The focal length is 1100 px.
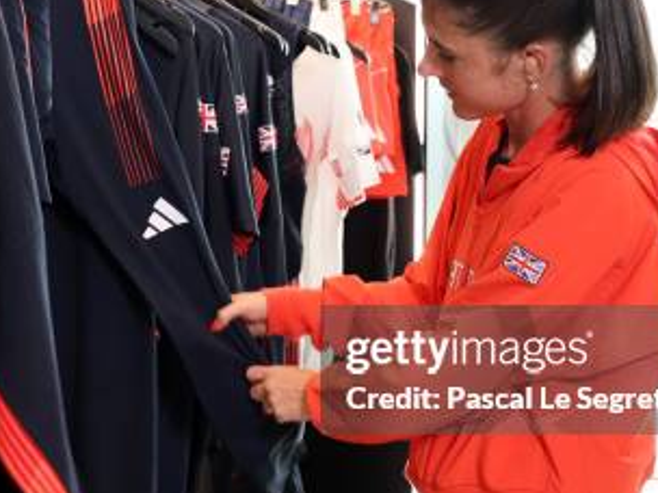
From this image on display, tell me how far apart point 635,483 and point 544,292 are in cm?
35

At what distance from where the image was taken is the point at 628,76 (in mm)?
1542

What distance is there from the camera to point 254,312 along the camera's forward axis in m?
1.64

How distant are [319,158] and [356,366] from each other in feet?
3.12

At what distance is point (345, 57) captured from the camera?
101 inches

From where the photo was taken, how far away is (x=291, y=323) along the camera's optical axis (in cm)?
174

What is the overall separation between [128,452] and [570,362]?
24.7 inches

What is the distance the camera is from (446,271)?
1886mm

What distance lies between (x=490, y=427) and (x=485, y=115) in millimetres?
467

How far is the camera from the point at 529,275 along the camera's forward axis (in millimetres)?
1501

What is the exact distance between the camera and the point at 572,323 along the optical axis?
1.54 metres

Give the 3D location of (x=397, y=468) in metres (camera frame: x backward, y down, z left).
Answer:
(-3.65, 0.72, -0.22)

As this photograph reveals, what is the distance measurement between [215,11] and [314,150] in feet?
1.91

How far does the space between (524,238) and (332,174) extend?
1112mm

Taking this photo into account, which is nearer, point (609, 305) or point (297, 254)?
point (609, 305)

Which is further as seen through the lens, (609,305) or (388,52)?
(388,52)

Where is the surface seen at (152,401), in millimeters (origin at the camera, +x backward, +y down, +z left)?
(-1521, 216, 245)

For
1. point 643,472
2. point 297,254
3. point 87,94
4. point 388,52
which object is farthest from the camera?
point 388,52

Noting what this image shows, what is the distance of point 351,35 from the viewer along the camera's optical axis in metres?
3.04

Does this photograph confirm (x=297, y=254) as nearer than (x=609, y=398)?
No

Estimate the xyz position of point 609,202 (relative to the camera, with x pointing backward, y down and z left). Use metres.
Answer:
(-1.51, -0.06, -0.37)

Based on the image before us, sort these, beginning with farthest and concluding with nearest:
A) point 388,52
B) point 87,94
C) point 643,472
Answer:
point 388,52
point 643,472
point 87,94

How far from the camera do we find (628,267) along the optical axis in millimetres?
1538
